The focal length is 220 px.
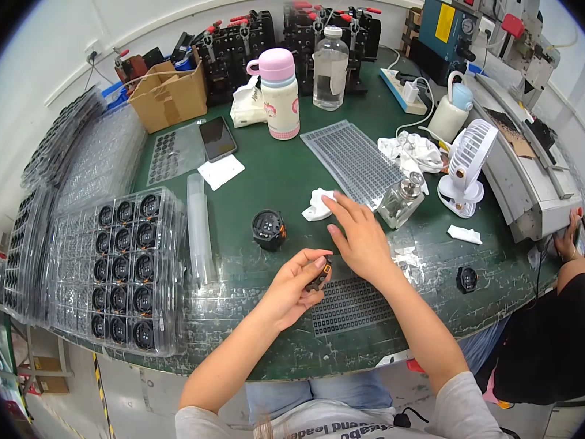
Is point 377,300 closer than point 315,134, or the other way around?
point 377,300

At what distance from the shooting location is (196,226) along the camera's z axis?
39.3cm

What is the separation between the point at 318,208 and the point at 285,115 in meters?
0.208

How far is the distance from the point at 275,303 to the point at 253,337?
5.9cm

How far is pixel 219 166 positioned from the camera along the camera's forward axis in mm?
480

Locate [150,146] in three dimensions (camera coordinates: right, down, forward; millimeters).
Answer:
(-427, -222, 547)

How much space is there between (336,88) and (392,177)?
0.265 m

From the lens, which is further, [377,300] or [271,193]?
[271,193]

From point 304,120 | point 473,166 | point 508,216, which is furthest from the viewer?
point 304,120

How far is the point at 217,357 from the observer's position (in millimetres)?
258

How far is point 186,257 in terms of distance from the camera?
0.386 meters

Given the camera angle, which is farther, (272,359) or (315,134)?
(315,134)

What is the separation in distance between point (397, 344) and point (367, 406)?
0.765 ft

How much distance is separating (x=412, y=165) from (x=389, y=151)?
0.065 metres

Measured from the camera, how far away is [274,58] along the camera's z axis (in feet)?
1.083

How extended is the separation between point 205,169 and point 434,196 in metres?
0.522

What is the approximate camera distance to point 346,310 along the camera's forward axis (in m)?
0.336

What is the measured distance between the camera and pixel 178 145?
53.1 cm

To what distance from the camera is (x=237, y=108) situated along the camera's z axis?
1.634 feet

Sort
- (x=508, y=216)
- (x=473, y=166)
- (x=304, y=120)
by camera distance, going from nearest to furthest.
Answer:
(x=473, y=166) < (x=508, y=216) < (x=304, y=120)

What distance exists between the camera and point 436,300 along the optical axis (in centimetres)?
32.7

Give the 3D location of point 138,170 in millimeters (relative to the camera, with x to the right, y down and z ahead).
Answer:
(-427, -139, 504)

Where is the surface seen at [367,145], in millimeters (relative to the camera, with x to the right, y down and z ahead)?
(175, -177, 487)
